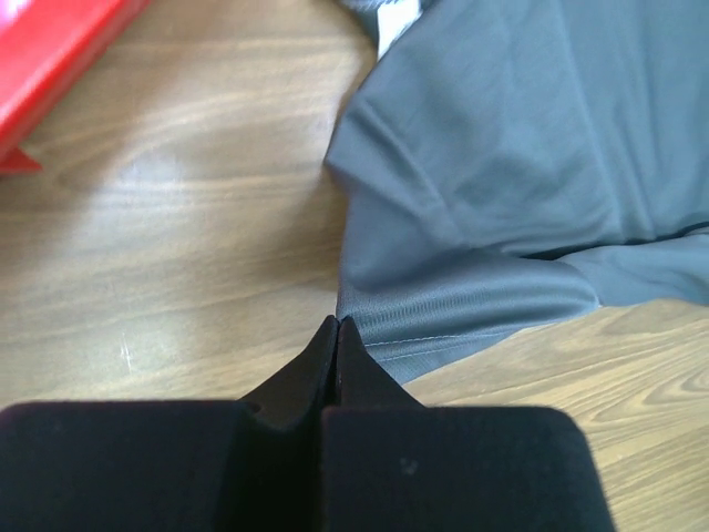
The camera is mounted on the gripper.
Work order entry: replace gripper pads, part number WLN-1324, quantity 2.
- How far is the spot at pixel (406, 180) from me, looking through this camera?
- Roughly 22.3 centimetres.
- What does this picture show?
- A dark gripper reaches the hemmed edge of a blue-grey cloth lying on a wood-grain surface, with part of a red object in the top left corner.
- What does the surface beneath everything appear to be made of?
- It appears to be made of wood or a wood-look material.
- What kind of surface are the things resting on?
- A brown wood-grain surface
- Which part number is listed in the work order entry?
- The part number listed is WLN-1324.
